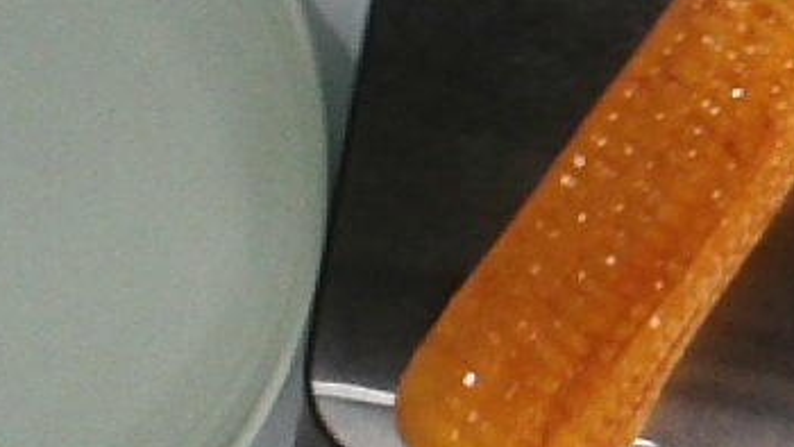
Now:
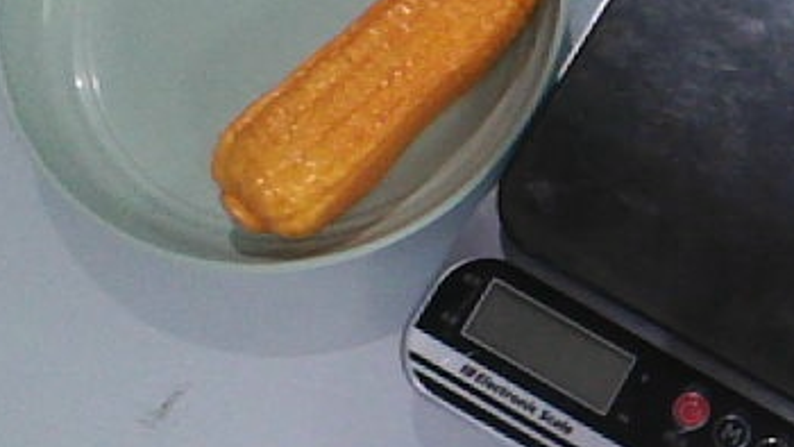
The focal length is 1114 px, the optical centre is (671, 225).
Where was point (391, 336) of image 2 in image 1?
out of view
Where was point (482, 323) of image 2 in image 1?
out of view
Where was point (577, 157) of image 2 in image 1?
[401, 301]
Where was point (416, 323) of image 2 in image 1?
out of view
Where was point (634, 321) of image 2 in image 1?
out of view
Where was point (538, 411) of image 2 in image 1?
out of view
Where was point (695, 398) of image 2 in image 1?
out of view
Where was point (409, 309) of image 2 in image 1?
out of view
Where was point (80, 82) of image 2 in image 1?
out of view
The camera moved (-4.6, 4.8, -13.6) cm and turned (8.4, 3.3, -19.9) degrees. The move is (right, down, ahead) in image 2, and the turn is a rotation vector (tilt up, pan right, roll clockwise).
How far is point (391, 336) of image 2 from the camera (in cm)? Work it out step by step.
Match in image 1: out of view, so can't triangulate
Estimated depth: about 38.7 cm
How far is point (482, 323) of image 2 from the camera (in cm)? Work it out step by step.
Match in image 1: out of view, so can't triangulate
Estimated depth: about 36.3 cm
